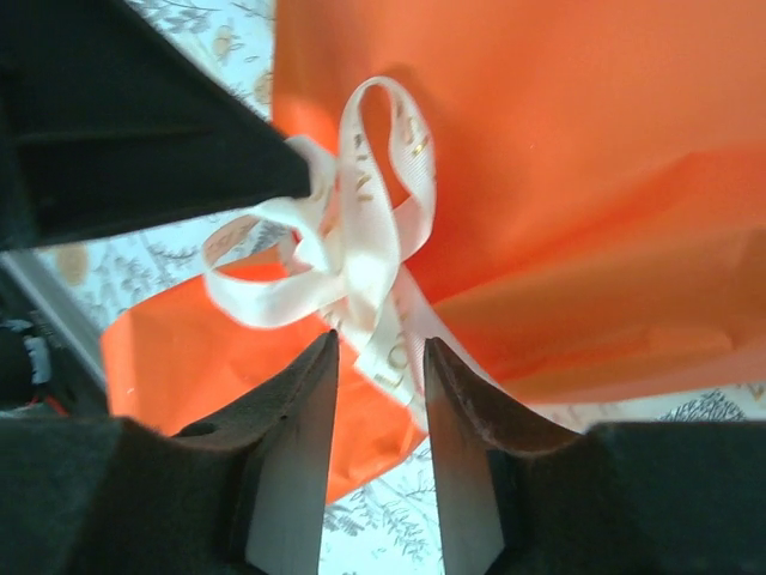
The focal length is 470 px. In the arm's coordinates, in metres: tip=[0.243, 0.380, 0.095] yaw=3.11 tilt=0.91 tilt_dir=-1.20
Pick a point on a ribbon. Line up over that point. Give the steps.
Ribbon: pixel (344, 254)
Spot straight below the gripper: (403, 337)
Offset right in the picture ~ -0.019 m
Offset up in the picture ~ 0.029 m
Picture right, in the arm's axes = (cos(yaw), sin(yaw)) = (cos(3.11), sin(3.11)) = (-1.000, 0.032)
Picture up, in the arm's axes = (-sin(yaw), cos(yaw)) = (-0.032, -1.000)
Move = offset right * picture right + offset up * picture up = -0.019 * (-1.000, 0.032) + 0.029 * (-0.032, -1.000) = (0.018, -0.030) m
Goal = tip + move = (0.243, 0.380) + (0.018, -0.030) = (0.261, 0.350) m
Length of the move = sqrt(0.018**2 + (-0.030)**2) = 0.035 m
Lined up before the move (within 0.02 m)? 0.035 >= 0.02, so no
